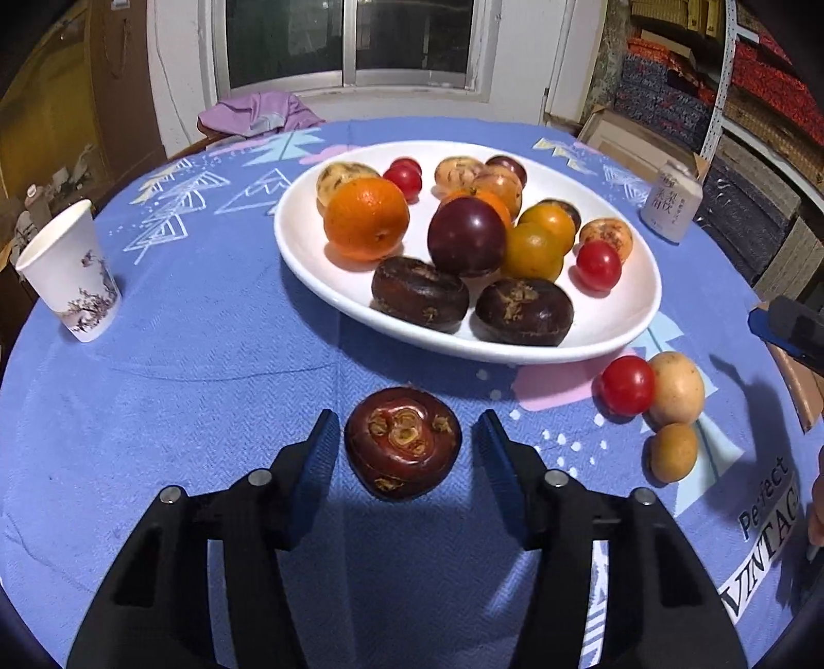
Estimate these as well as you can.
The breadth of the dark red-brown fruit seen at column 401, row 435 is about 1.6 in.
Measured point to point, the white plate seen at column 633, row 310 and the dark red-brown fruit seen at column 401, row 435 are 5.6 in apart.
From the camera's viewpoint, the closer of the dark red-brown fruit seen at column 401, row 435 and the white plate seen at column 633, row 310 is the dark red-brown fruit.
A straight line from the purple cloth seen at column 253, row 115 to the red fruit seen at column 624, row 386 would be 42.8 in long.
